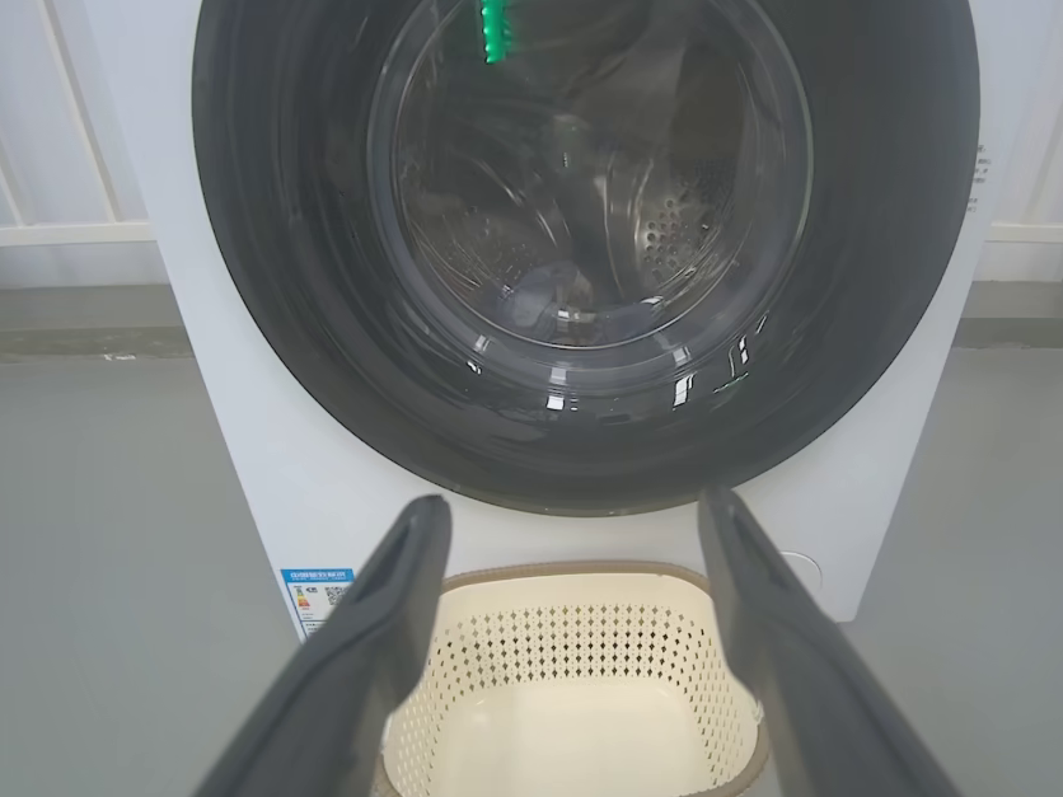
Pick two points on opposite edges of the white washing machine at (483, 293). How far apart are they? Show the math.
Physical size ≈ 58.2 cm
Edge pixels: (176, 293), (965, 293)
Apparent size = 965 − 176 = 789 px
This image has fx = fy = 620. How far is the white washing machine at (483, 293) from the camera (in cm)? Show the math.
Distance = focal length × physical size ÷ apparent size = 620 × 58.2 ÷ 789 = 45.7 cm
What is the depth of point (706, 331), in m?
0.485
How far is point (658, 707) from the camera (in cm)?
59.3
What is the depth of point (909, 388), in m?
0.512
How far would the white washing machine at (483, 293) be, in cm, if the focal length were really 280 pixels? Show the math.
Distance = focal length × physical size ÷ apparent size = 280 × 58.2 ÷ 789 = 20.7 cm
